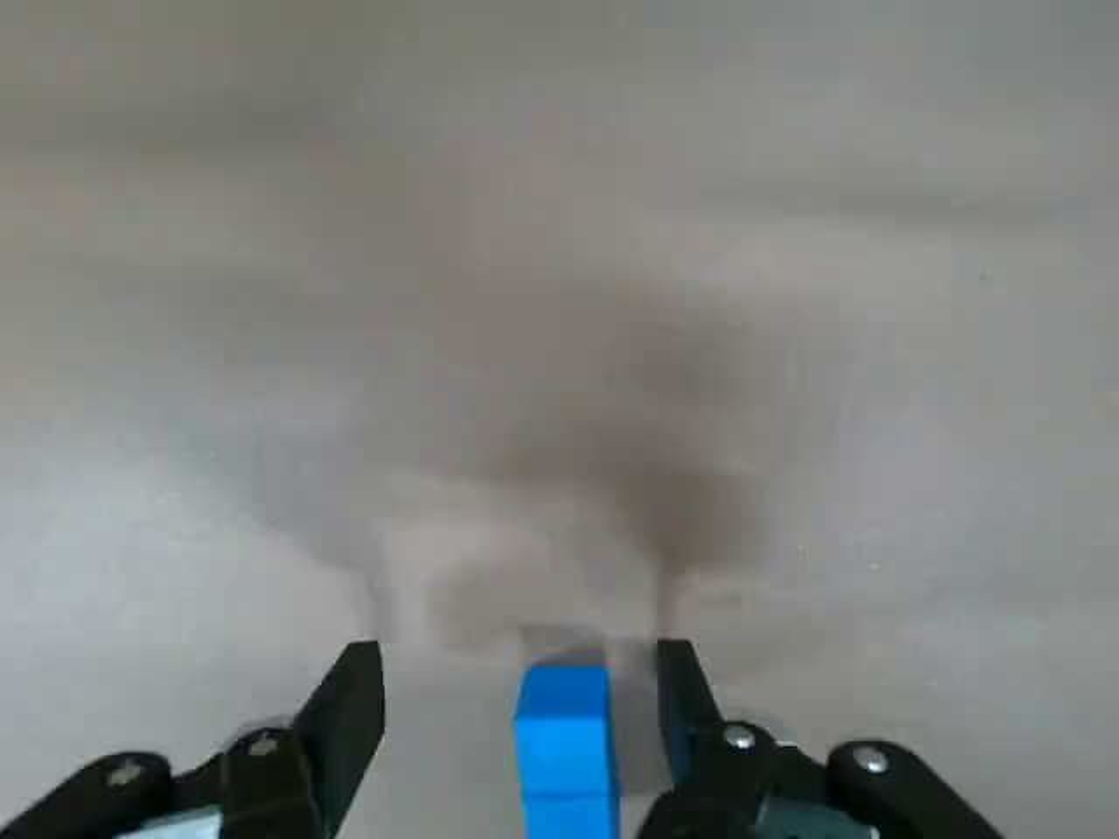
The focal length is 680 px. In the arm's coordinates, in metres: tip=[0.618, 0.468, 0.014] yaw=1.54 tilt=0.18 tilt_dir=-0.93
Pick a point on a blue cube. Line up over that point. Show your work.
Blue cube: at (565, 724)
Spot straight below the gripper: (524, 659)
Gap right in the picture ≈ 0.012 m
Gap up in the picture ≈ -0.005 m
Picture right, in the arm's axes = (cos(yaw), sin(yaw)) = (cos(1.54), sin(1.54)) = (0.031, 1.000)
Picture up, in the arm's axes = (-sin(yaw), cos(yaw)) = (-1.000, 0.031)
Move = gap right · picture right + gap up · picture up = 0.012 · (0.031, 1.000) + (-0.005) · (-1.000, 0.031) = (0.005, 0.012) m
Goal = tip + move = (0.618, 0.468) + (0.005, 0.012) = (0.623, 0.480) m
Distance to move = √(0.005² + 0.012²) = 0.013 m
Lined up before the move (within 0.02 m)? 0.013 < 0.02, so yes
